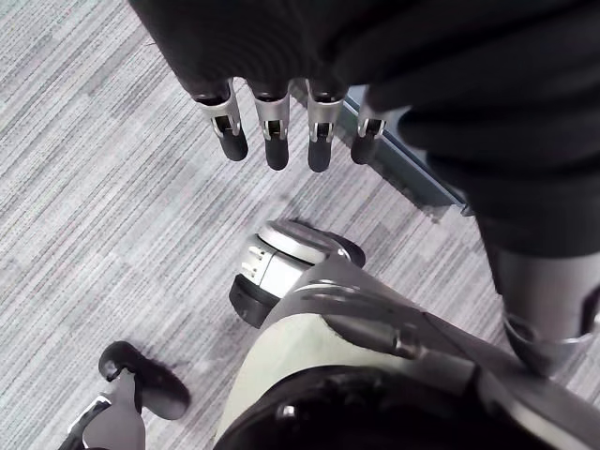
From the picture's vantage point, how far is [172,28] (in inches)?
2.78

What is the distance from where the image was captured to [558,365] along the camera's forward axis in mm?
90

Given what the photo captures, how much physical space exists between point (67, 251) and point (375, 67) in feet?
2.149

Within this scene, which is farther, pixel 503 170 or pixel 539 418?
pixel 539 418

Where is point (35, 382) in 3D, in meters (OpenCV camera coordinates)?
(-0.503, 0.273, 0.515)

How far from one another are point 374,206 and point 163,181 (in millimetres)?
421

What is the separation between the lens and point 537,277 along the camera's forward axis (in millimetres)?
74

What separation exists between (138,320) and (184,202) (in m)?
0.240

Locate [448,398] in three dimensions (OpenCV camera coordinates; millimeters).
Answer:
(46, 55, 94)

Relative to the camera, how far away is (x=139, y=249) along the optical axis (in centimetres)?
54.0

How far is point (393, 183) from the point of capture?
598 millimetres

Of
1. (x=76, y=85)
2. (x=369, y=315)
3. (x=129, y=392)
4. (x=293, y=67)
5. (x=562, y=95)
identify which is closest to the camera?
(x=562, y=95)

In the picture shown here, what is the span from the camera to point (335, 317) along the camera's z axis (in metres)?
0.128

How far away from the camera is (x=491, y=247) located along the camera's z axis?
0.254 ft

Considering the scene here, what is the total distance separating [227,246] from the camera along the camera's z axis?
22.04 inches

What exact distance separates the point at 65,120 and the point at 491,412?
2.361 ft

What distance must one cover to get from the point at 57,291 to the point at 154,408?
0.278 meters

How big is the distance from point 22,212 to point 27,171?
0.076 metres

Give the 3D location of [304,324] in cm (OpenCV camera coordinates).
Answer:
(-0.2, 4.3, 13.2)

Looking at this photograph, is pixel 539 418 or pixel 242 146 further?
pixel 242 146

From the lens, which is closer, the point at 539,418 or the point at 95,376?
the point at 539,418

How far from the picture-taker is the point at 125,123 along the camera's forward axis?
0.538 m

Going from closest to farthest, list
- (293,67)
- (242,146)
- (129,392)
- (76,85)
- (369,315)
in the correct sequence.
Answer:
1. (293,67)
2. (369,315)
3. (242,146)
4. (129,392)
5. (76,85)
